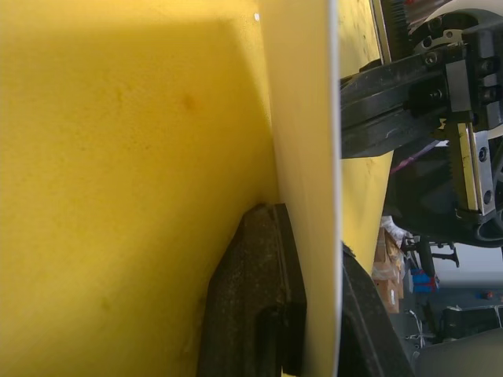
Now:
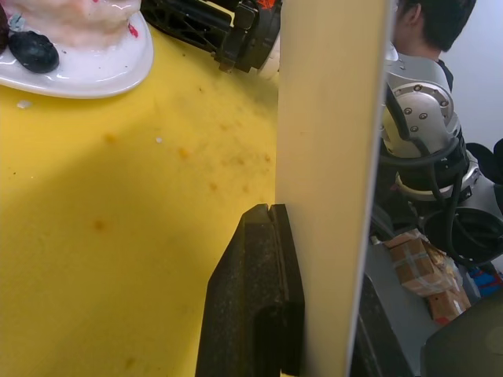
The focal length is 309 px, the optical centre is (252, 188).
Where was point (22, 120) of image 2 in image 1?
out of view
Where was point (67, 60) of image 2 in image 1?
out of view
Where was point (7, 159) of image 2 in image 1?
out of view
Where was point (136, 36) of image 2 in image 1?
out of view
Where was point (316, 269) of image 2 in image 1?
on the gripper
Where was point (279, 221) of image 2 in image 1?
on the gripper
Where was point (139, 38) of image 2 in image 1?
out of view
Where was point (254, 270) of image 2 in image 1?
on the gripper
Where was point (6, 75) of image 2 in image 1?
out of view
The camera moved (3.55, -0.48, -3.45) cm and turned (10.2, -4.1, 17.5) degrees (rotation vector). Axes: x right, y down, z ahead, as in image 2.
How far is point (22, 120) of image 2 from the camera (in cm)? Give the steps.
Match in image 1: out of view, so can't triangulate
Depth by eye: about 11.9 cm
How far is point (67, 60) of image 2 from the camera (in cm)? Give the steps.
Match in image 1: out of view, so can't triangulate
Depth by eye: about 12.4 cm
